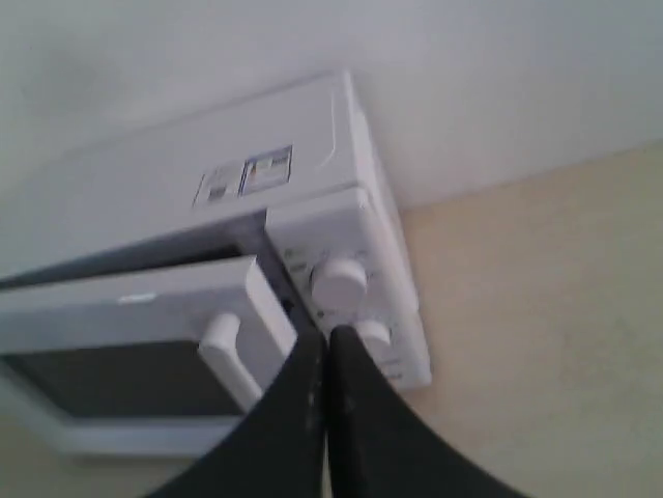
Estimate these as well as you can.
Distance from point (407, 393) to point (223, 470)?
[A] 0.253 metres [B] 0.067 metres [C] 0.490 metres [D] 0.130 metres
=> [C]
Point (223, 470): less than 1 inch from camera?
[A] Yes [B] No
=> [B]
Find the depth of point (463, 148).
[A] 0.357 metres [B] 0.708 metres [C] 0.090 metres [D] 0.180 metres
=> [B]
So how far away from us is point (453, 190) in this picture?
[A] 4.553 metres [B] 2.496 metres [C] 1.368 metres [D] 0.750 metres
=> [D]
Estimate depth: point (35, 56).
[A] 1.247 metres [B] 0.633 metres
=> [B]
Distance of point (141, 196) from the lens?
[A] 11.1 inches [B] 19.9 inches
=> [B]
